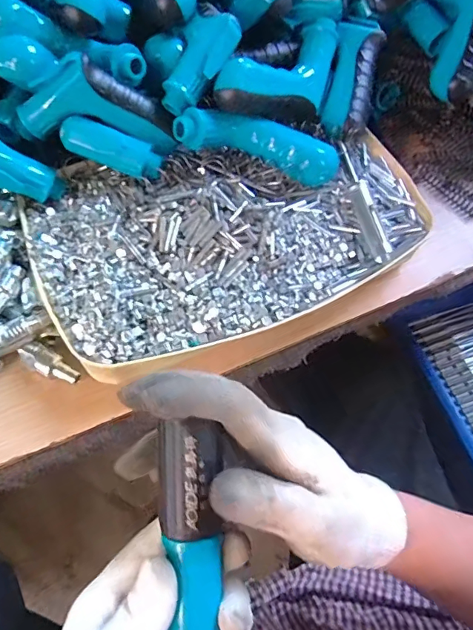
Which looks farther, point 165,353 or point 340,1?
point 340,1

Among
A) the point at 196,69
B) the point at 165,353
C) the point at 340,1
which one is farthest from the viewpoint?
the point at 340,1

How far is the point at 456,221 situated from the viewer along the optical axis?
18.25 inches

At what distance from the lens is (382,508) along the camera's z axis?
9.91 inches

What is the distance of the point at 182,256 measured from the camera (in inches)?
13.84

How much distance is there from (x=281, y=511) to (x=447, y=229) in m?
0.353

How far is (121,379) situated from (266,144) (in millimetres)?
238

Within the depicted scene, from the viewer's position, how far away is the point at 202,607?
22.9 cm

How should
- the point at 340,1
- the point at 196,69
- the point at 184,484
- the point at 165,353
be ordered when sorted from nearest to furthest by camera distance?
1. the point at 184,484
2. the point at 165,353
3. the point at 196,69
4. the point at 340,1

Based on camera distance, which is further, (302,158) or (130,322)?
(302,158)

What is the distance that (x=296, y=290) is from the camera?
1.186ft

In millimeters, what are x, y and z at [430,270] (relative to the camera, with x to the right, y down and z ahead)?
(182, -43, 431)

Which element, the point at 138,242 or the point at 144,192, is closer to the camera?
the point at 138,242

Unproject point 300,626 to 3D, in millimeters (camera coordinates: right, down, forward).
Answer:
(50, 247, 364)

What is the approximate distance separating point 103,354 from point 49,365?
0.208 ft

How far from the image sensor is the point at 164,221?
357 mm

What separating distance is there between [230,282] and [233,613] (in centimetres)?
21.4

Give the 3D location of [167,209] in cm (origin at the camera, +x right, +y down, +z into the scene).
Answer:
(-5.7, -8.6, 36.1)

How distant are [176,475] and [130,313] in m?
0.146

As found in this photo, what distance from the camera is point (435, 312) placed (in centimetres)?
63.6

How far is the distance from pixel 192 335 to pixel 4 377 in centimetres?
16.9

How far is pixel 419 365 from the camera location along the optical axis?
587 mm

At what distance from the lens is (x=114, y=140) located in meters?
0.380
